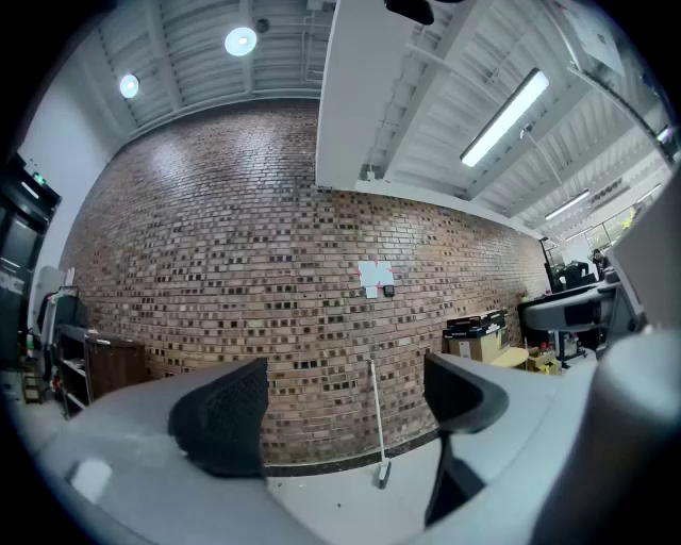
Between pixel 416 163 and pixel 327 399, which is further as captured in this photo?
pixel 416 163

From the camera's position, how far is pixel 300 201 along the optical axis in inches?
53.47

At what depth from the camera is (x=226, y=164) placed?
51.58 inches

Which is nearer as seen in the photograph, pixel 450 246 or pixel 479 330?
pixel 479 330

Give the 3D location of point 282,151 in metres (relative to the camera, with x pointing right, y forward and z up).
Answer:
(-0.711, 1.501, 1.428)

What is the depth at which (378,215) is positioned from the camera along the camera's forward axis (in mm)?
1502

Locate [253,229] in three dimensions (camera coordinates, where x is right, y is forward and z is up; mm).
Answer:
(-750, 1196, 388)

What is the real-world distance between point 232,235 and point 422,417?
2248 mm

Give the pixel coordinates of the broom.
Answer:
[384, 472]

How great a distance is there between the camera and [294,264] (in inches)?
47.00

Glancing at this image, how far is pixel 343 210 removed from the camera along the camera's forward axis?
142.9 centimetres

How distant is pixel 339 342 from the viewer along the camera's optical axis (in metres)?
1.111

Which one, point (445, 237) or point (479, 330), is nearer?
point (479, 330)

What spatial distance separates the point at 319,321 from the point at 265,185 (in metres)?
1.348

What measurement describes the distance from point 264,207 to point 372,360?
5.107 feet

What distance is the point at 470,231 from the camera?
5.985 ft

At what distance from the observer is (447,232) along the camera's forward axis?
1.683m

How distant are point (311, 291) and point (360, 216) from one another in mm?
826
